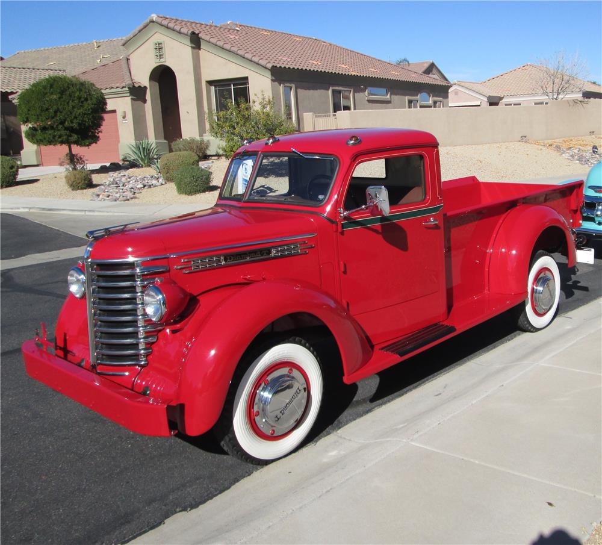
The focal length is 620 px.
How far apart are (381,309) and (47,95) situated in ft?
65.3

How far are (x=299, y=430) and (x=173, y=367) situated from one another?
3.07 feet

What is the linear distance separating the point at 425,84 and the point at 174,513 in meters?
32.1

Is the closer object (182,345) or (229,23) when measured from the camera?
(182,345)

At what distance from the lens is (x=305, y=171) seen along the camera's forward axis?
177 inches

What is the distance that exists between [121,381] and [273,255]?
1.22 metres

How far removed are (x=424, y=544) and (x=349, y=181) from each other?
2375mm

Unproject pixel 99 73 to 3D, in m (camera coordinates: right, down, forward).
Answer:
(-9.42, -9.29, 28.83)

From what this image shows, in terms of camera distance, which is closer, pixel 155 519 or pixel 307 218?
pixel 155 519

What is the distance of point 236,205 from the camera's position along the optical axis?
4723 mm

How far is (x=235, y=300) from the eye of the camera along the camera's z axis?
3.58 m

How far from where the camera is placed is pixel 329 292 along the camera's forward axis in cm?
421

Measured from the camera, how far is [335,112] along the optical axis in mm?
26375

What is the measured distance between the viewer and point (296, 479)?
366 centimetres

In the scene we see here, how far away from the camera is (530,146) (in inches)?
1093

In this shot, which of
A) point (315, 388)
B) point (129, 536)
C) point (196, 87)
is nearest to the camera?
point (129, 536)

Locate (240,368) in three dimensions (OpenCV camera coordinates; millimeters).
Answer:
(-351, 559, 3574)

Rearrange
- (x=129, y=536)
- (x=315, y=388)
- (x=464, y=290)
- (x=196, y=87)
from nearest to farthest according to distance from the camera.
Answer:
(x=129, y=536), (x=315, y=388), (x=464, y=290), (x=196, y=87)

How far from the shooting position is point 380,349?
443cm

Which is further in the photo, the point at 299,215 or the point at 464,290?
the point at 464,290

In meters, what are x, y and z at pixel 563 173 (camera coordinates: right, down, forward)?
(9.34, -3.54, 21.95)

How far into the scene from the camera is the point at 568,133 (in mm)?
32750

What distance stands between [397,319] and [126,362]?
2.03 m
